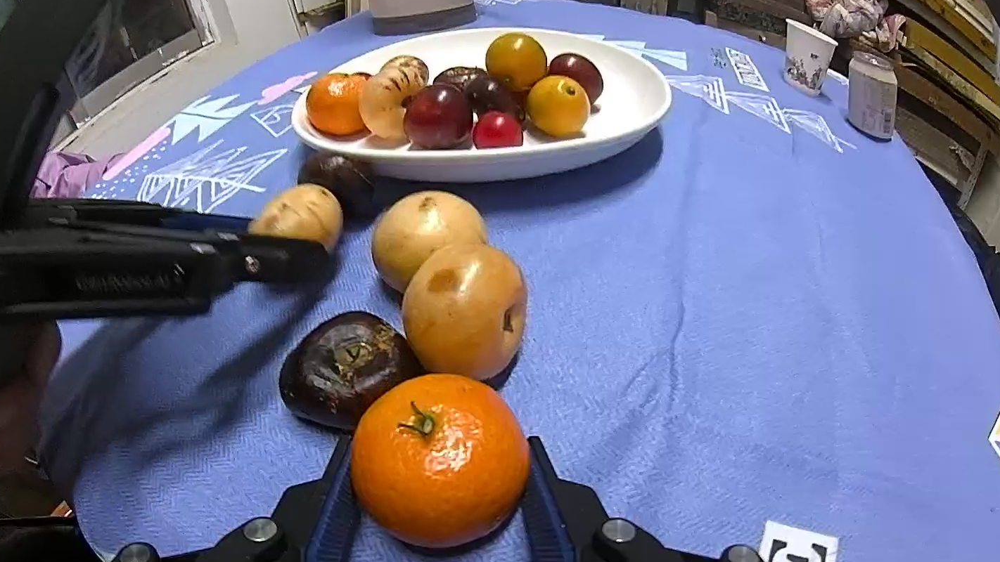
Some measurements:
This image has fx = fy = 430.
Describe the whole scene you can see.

A table covered with a blue patterned cloth holds a white oval dish of mixed fruit, with more round fruit and dark brown items lying in front of it. A tangerine sits between the gripper jaws at the bottom, and another black gripper reaches in from the left near a small tan fruit. A paper cup and a can stand towards the back right.

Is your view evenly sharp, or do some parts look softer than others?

Softer in the background

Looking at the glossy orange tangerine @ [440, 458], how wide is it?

4.3 centimetres

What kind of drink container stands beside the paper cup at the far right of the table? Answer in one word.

Can

